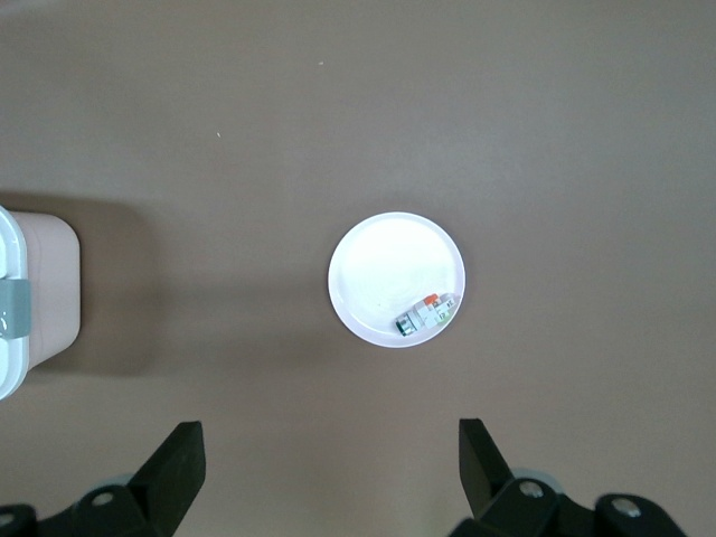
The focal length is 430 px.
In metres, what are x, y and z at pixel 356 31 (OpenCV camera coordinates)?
(-0.006, -0.313, 0.565)

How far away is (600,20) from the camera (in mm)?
552

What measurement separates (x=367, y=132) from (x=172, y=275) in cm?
33.8

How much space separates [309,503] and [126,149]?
57.7cm

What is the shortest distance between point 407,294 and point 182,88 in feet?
1.361

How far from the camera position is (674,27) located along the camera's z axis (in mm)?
550

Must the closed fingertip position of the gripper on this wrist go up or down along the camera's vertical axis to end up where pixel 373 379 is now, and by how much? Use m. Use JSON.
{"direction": "down", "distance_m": 0.097}

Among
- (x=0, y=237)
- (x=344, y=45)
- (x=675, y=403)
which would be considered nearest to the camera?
(x=0, y=237)

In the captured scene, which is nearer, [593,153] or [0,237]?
[0,237]

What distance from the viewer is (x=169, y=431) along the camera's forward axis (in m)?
0.640

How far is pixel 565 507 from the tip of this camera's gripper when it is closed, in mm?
86

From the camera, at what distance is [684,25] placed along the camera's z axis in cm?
55.0

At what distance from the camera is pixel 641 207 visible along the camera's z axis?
57.8 cm

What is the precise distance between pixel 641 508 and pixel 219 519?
70.7cm

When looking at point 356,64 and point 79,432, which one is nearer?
point 356,64

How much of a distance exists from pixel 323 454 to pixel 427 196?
40.3cm

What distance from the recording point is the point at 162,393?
63.4 cm

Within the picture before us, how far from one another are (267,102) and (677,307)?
0.627 meters

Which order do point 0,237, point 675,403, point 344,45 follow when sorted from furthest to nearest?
point 675,403 → point 344,45 → point 0,237

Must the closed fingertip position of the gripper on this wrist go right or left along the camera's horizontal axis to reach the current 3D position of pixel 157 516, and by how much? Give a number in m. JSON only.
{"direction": "left", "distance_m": 0.044}

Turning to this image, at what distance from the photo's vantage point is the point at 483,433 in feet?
0.438

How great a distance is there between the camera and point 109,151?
1.954ft

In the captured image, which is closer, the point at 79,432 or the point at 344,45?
the point at 344,45

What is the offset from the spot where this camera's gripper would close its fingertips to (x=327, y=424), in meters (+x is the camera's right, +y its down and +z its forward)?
(-0.038, 0.165, 0.467)

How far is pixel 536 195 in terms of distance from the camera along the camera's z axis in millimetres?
581

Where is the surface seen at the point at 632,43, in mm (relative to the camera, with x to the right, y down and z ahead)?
(352, -294, 554)

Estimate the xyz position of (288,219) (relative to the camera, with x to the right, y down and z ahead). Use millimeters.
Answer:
(-100, -70, 598)
